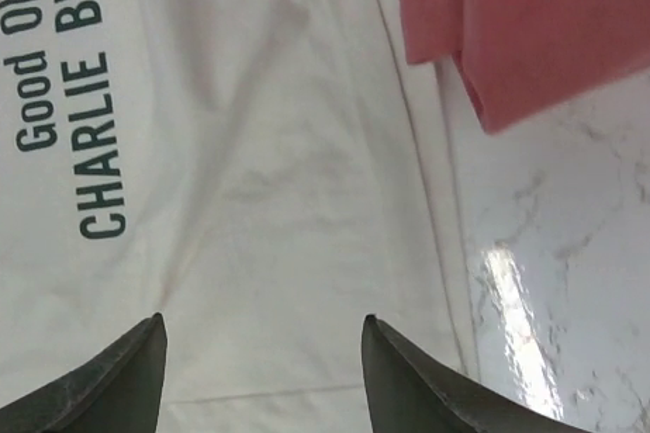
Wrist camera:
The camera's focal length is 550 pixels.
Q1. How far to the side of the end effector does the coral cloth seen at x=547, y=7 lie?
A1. Right 8.5 cm

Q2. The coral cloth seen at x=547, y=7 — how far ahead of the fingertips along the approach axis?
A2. 7.8 cm

